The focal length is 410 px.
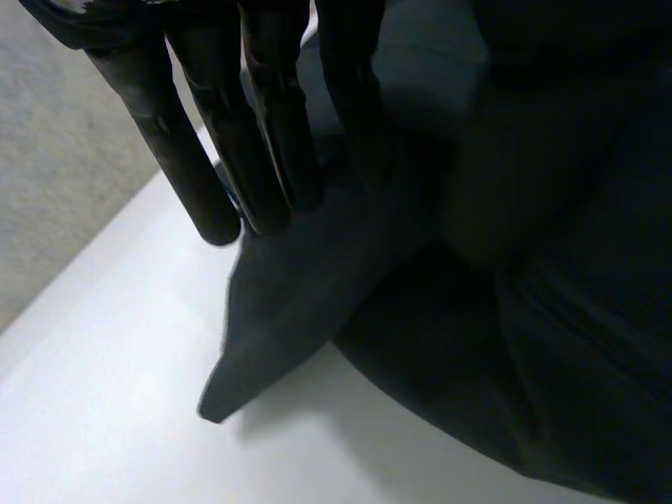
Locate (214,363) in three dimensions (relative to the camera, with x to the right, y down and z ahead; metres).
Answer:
(-0.071, 0.063, 0.239)

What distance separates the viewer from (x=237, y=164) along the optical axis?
13.2 cm

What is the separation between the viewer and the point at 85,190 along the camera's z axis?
56.4 cm

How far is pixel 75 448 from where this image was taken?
0.879ft

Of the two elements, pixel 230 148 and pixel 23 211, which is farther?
pixel 23 211

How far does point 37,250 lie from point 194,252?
1.152 feet

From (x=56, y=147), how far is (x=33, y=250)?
14.2 cm

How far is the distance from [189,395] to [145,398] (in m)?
0.04

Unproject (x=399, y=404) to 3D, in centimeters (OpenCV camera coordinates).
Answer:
(2.5, 5.9, 16.3)

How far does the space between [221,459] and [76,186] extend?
50.9cm

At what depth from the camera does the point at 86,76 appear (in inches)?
20.74

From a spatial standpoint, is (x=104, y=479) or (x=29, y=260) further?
(x=29, y=260)

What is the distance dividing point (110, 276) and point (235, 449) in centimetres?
31.7

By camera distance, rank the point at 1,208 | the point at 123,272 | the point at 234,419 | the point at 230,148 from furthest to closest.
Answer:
the point at 1,208 → the point at 123,272 → the point at 234,419 → the point at 230,148

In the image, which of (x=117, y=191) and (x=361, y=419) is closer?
(x=361, y=419)

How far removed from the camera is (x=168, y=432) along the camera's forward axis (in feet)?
0.74

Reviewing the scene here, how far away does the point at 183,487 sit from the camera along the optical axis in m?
0.19

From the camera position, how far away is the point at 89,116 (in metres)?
0.54

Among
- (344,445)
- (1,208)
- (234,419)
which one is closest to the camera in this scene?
(344,445)

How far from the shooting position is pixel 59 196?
1.800ft

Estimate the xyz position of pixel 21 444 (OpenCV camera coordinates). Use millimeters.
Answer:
(-244, 147, 317)

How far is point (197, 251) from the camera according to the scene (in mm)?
345

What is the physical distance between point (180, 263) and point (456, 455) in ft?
0.92
